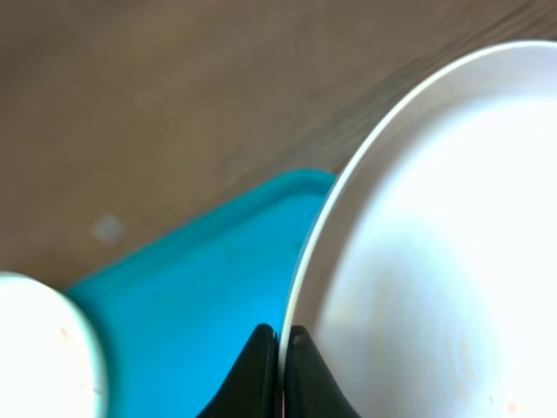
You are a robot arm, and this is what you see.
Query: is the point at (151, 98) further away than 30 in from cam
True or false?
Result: False.
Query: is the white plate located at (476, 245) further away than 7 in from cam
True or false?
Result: False.
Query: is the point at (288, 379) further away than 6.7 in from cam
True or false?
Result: False.
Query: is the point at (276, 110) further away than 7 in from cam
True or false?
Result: True.
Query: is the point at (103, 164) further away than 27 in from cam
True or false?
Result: False.
